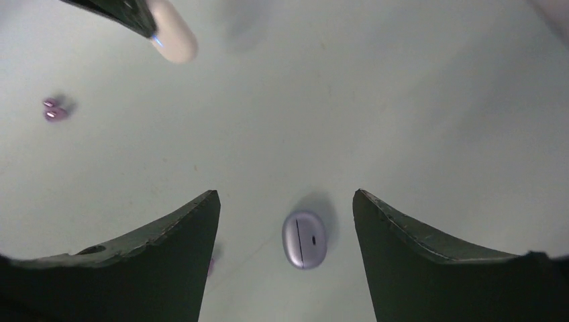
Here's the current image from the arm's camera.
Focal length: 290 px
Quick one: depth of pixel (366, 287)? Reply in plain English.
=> Somewhere near 13.0 inches.
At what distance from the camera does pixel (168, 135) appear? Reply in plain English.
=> Around 13.4 inches.
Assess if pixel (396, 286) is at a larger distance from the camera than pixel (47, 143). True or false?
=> False.
